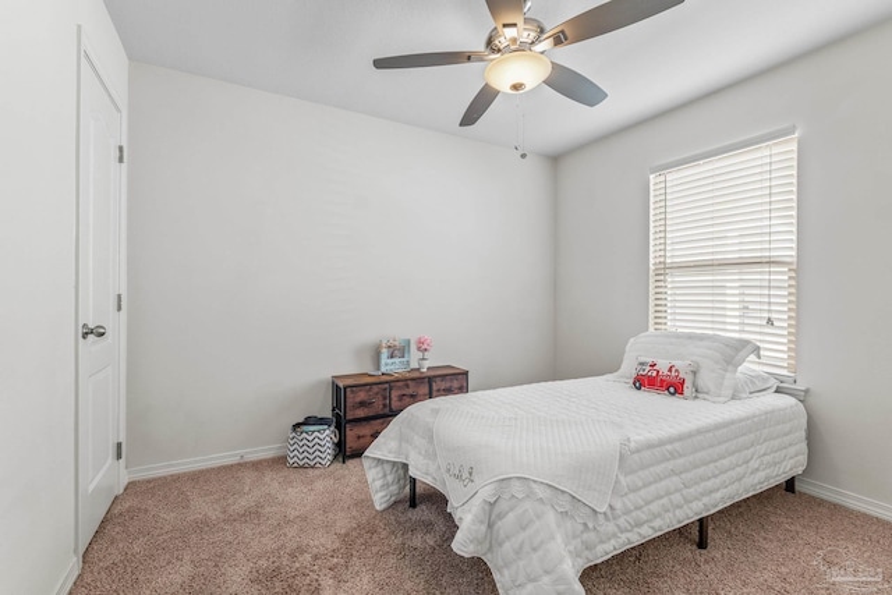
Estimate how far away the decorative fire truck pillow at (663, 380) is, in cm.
262.5
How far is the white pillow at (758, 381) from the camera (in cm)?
260.5
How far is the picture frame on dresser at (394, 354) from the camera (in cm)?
348.0
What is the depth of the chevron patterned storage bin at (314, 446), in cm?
292.4
